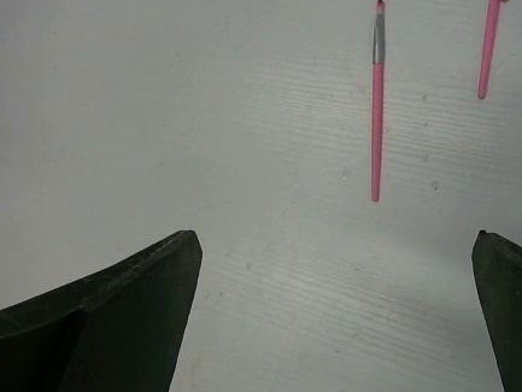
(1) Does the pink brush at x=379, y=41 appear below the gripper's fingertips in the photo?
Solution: No.
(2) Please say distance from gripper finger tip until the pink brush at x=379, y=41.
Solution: It measures 167 millimetres.
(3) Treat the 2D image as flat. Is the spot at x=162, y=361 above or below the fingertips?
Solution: The spot at x=162, y=361 appears below the fingertips in the 2D image.
